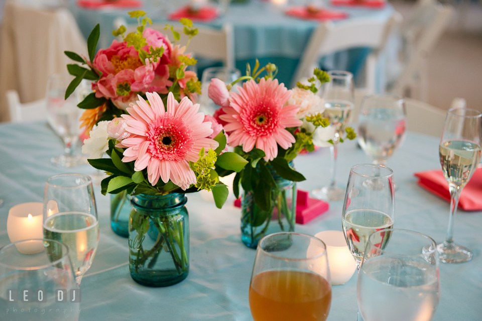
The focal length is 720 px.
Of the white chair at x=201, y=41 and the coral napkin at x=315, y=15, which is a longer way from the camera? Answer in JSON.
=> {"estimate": "coral napkin"}
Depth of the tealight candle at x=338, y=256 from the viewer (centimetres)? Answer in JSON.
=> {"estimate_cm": 106.7}
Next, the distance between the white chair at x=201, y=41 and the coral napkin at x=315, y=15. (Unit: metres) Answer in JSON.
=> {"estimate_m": 0.924}
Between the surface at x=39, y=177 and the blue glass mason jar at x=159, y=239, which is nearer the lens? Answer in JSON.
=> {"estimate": "blue glass mason jar at x=159, y=239"}
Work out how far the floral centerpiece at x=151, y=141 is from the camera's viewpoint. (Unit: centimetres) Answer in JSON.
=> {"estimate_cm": 96.2}
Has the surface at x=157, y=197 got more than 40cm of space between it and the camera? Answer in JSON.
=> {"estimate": true}
